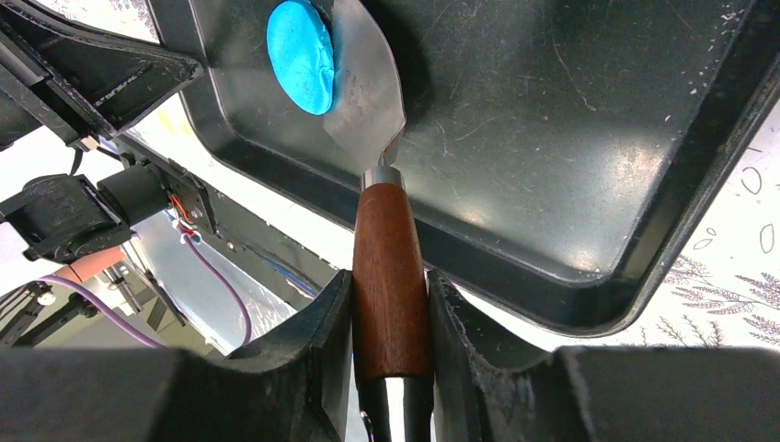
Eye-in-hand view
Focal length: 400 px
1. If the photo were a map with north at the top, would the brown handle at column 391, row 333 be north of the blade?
no
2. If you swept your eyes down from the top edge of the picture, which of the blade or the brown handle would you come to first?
the blade
